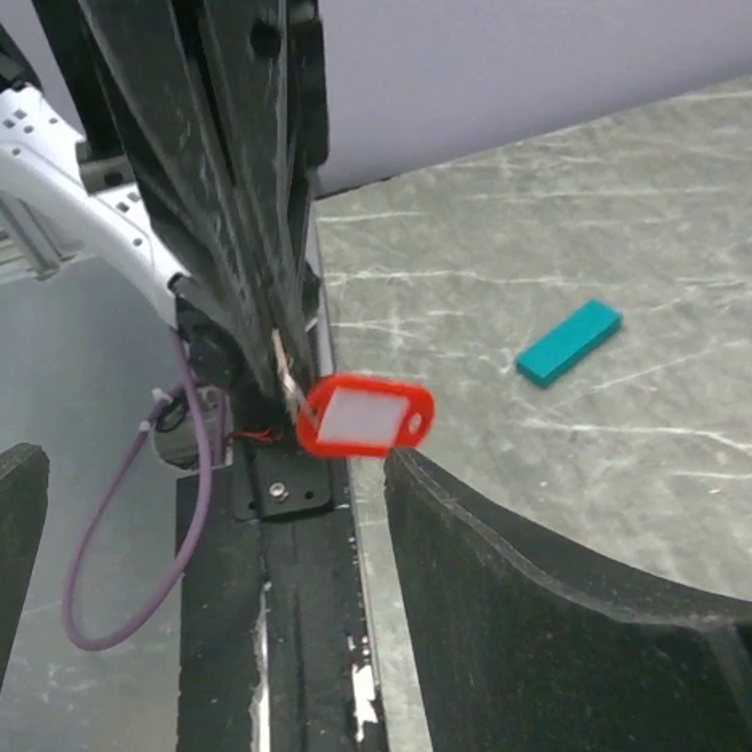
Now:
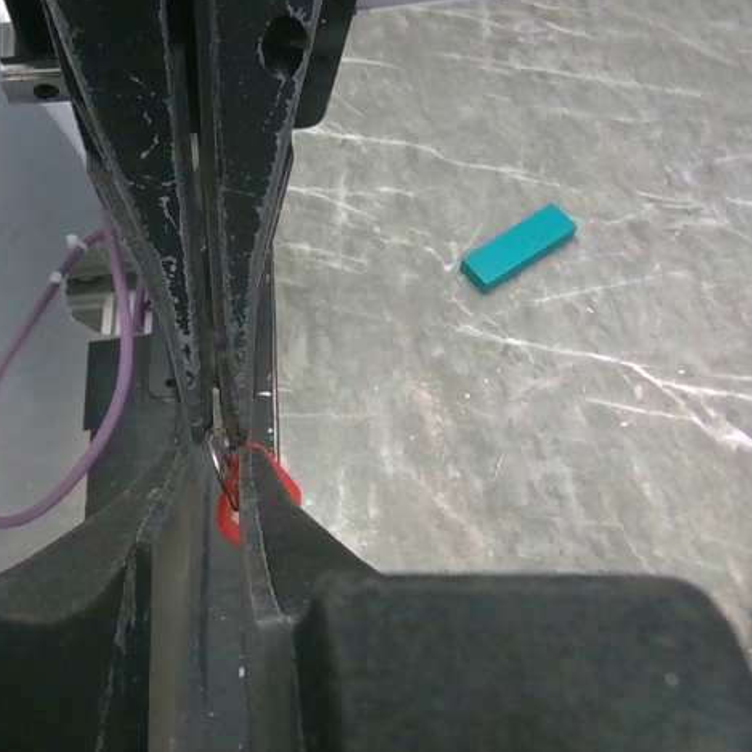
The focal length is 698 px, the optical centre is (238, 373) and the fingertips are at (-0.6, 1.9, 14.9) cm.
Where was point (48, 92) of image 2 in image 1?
[115, 179]
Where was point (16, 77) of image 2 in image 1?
[91, 170]
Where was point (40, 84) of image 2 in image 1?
[109, 173]
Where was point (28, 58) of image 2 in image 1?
[98, 157]
